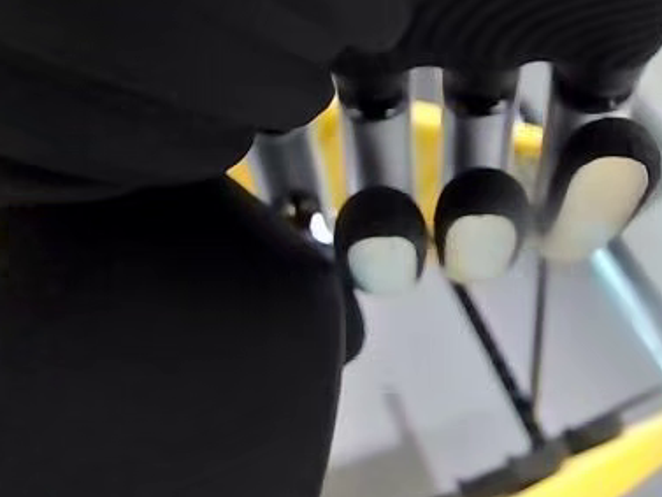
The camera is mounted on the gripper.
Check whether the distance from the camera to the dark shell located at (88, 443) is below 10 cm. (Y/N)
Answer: Y
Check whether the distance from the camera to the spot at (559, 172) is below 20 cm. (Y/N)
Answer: Y
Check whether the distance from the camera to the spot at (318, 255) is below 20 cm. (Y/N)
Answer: Y
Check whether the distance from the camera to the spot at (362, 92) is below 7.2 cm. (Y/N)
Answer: N
